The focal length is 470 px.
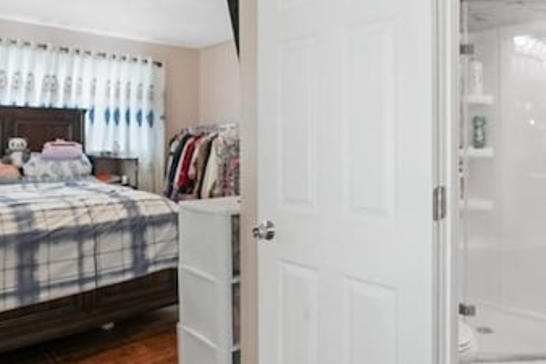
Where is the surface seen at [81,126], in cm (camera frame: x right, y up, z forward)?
(-198, 59, 497)

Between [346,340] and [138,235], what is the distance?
6.09ft

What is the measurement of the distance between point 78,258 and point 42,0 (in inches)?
94.5

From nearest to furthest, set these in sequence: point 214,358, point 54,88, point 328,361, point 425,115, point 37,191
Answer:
point 425,115
point 328,361
point 214,358
point 37,191
point 54,88

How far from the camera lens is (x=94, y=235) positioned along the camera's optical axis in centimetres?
286

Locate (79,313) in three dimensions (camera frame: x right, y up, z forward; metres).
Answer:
(-1.11, -0.74, 2.87)

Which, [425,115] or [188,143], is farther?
[188,143]

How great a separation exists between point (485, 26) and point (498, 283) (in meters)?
1.68

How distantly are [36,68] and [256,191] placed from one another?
380 centimetres

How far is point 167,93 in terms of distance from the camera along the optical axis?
5.68m

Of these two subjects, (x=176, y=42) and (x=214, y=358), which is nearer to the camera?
(x=214, y=358)

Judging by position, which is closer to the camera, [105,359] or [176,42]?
[105,359]

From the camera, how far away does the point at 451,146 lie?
1.29m

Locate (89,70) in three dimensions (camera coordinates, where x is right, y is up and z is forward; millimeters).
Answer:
(-1943, 1208, 5018)

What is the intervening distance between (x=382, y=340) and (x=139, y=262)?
198 centimetres

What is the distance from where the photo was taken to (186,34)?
512 cm

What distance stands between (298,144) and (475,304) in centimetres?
223

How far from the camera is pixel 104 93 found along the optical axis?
16.8 ft

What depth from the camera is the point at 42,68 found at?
4.74 m

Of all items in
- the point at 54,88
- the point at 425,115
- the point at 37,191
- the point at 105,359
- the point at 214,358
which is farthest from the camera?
the point at 54,88

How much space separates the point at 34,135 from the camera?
15.3 feet

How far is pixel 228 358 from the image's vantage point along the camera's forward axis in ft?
7.01

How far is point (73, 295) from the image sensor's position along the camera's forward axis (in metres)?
2.84
